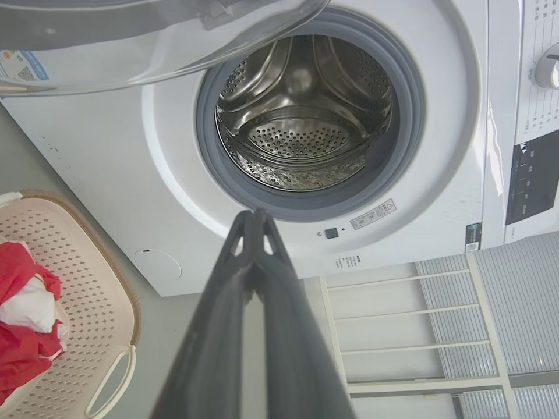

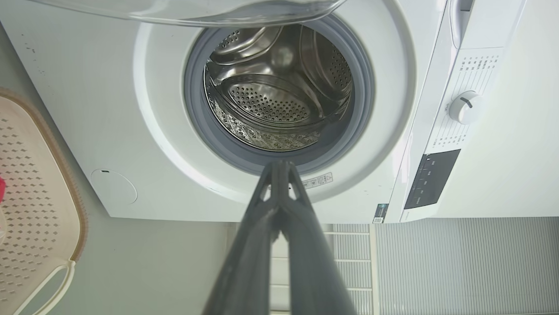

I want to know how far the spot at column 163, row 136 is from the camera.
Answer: It's 51.0 centimeters away.
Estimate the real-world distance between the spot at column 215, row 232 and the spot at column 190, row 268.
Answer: Around 36.9 centimeters, point to point.
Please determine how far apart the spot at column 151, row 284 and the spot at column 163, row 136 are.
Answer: That's roughly 67.8 centimeters.
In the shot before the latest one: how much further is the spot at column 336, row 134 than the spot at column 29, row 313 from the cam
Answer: 47.0 centimeters, approximately.
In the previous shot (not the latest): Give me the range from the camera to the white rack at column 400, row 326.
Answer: About 180.5 centimeters.
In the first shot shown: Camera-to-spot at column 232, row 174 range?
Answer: I'd estimate 52.2 centimeters.
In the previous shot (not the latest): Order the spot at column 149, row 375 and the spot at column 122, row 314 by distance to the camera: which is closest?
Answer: The closer one is the spot at column 122, row 314.
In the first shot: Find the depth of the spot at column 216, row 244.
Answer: 58.7 centimeters.
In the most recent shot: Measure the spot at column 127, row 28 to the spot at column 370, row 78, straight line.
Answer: It's about 40.5 centimeters.
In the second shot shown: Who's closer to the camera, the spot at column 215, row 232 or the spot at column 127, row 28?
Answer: I'd say the spot at column 127, row 28.
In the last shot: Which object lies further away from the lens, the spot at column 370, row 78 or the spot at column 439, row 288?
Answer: Probably the spot at column 439, row 288.
